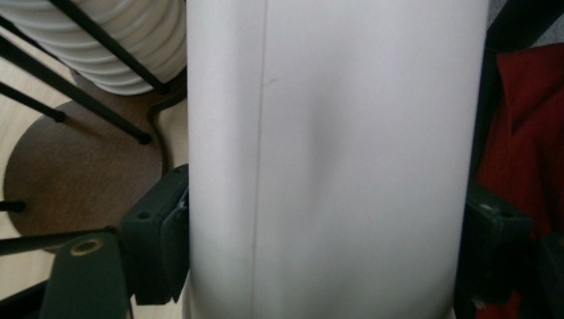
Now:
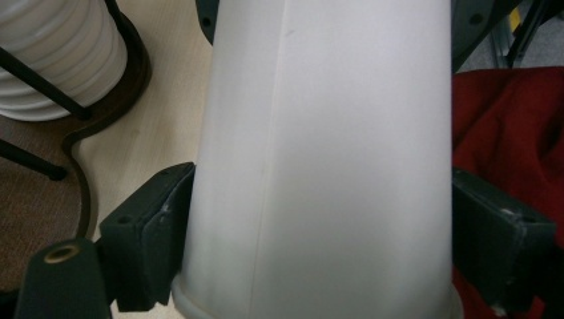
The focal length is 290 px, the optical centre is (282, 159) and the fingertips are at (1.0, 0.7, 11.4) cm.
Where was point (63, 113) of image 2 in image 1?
[148, 88]
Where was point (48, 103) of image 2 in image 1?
[138, 80]
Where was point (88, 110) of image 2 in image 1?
[166, 86]
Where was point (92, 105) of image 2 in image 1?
[169, 82]
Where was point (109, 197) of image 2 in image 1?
[182, 160]
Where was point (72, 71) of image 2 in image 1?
[156, 53]
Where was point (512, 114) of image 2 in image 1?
out of view
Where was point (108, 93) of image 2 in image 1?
[181, 72]
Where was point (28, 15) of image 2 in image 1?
[130, 9]
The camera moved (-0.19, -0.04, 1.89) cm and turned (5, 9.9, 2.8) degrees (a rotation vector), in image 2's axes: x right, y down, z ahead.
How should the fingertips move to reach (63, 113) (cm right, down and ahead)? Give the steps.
Same point in image 1: (148, 88)
Lens distortion: small, but the point shifts too little to triangulate reliably
Depth ≈ 16.7 cm
Right of the camera ≈ -12.8 cm
Down from the camera ≈ -2.7 cm
Offset = (right, down, depth) - fingertips = (-12.8, -2.7, 16.7) - (1.0, 0.7, 11.4) = (-13.8, -3.4, 5.3) cm
Between the fingers? no
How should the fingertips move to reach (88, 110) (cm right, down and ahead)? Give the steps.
Same point in image 1: (166, 86)
Lens distortion: small, but the point shifts too little to triangulate reliably
Depth ≈ 17.2 cm
Right of the camera = (x - centre x) × depth / focal length = (88 - 282) × 17.2 / 290 = -11.5 cm
Down from the camera = (y - centre y) × depth / focal length = (110 - 159) × 17.2 / 290 = -2.9 cm
Offset = (right, down, depth) - fingertips = (-11.5, -2.9, 17.2) - (1.0, 0.7, 11.4) = (-12.5, -3.6, 5.8) cm
Between the fingers? no
